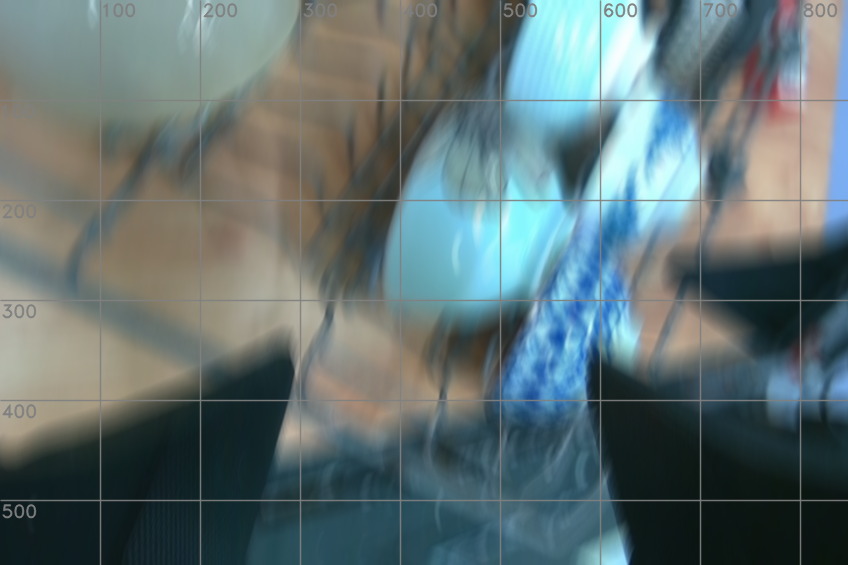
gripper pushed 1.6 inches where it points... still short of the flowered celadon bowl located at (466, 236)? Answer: yep
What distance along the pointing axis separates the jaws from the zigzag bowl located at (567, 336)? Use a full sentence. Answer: The gripper's remaining advance to be level with the zigzag bowl located at (567, 336) is 2.3 inches.
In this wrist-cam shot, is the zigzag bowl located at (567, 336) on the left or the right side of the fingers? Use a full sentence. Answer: To reach the zigzag bowl located at (567, 336), the hand has to go right.
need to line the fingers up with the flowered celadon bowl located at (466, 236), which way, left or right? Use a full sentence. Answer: To reach the flowered celadon bowl located at (466, 236), the hand has to go right.
